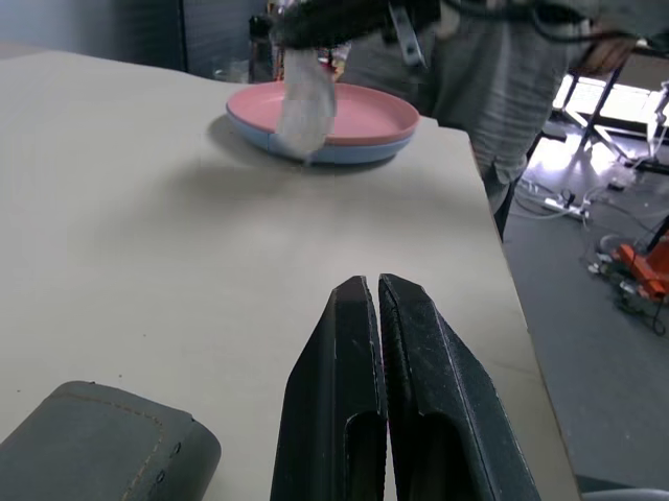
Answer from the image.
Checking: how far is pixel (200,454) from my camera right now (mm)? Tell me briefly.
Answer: Pixel (200,454) lies at roughly 124 mm from the camera.
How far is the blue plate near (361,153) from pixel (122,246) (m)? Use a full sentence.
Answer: A straight line from the blue plate near (361,153) to pixel (122,246) would be 0.214 m long.
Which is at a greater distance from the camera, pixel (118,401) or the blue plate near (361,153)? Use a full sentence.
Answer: Ranking pixel (118,401) and the blue plate near (361,153) by depth, the farther comes out as the blue plate near (361,153).
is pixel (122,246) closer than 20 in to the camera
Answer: yep
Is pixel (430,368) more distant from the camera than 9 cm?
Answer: nope
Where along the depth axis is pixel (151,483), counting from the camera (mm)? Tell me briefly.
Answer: The distance from the camera to pixel (151,483) is 112 mm.
